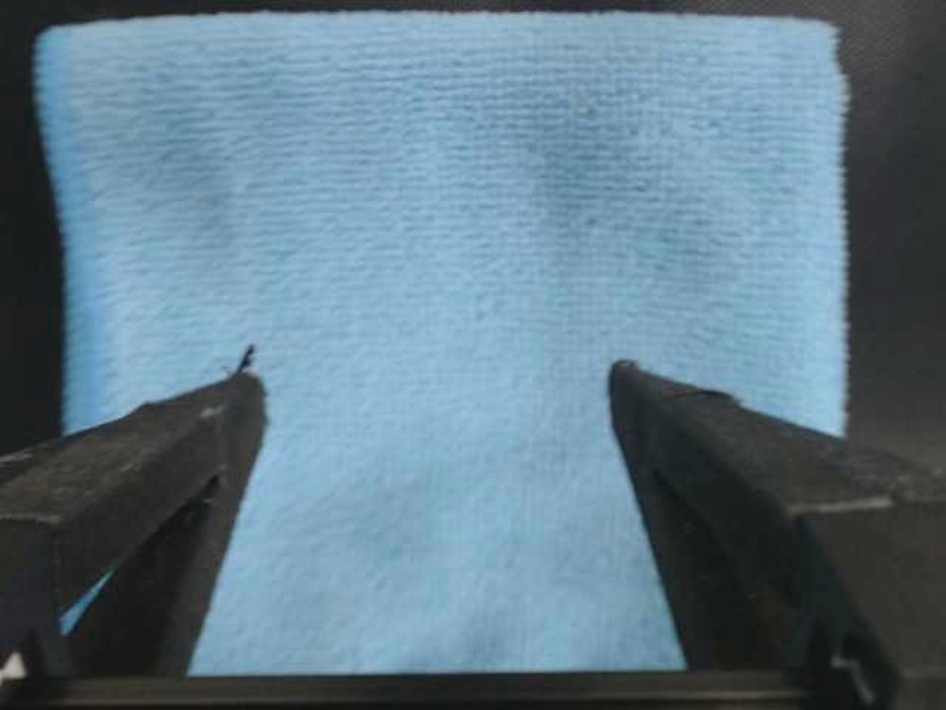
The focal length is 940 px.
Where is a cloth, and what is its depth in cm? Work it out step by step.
Position in the image: (432, 385)
Edges: (67, 345), (846, 338)
Size in pixels = √((846 - 67)² + (345 - 338)²) = 779 px
Physical size ≈ 14.6 cm
Depth = focal length · physical size / size in pixels = 940 · 14.6 / 779 = 17.6 cm
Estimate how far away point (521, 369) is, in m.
0.174
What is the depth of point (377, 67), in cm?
16.0
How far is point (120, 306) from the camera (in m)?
0.173
